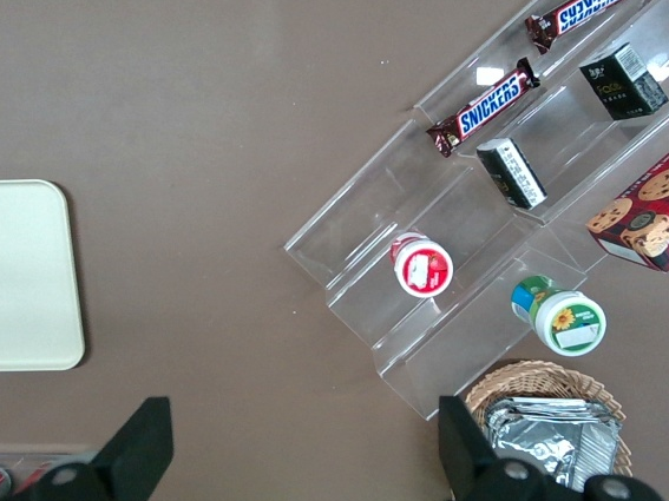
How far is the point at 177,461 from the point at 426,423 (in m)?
0.354

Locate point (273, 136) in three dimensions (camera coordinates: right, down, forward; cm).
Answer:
(-7.7, -14.5, 58.8)

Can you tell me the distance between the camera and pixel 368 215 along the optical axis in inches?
23.71

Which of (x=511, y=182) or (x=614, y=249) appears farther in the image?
(x=511, y=182)

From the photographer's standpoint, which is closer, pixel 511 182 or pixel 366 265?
pixel 511 182

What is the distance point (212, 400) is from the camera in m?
0.656

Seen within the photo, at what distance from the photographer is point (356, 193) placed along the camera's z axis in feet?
1.956

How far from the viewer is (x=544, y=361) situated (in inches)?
24.83

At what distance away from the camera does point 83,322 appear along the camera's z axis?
64.0 centimetres

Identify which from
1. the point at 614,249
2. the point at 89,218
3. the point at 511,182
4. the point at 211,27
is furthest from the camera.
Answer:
the point at 89,218

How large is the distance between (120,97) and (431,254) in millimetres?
436

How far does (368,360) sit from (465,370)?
0.497 ft

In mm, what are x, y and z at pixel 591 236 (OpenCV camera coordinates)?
(253, -14, 460)

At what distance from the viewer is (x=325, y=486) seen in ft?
2.232

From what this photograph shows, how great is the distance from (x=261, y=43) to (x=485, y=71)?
0.275 m

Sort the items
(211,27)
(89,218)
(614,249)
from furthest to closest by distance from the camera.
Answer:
(89,218)
(211,27)
(614,249)

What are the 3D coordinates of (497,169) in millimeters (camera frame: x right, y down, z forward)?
(155, -78, 443)

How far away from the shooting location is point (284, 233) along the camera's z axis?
611mm

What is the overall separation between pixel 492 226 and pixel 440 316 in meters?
0.153

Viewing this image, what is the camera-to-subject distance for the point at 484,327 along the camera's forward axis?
52.5 cm

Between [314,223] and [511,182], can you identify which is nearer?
[511,182]

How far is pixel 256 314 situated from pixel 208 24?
1.214ft

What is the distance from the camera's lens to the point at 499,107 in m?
0.490
